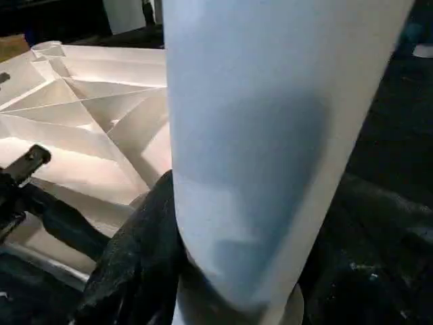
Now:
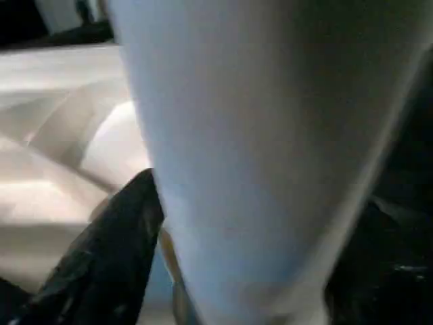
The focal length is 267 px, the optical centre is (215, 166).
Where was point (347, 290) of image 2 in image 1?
on the gripper
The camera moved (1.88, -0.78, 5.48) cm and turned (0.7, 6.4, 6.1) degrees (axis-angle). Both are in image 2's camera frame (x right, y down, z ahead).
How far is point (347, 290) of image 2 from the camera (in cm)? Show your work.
Match in image 1: it moves with the camera, so can't triangulate
Depth by eye ≈ 6.0 cm
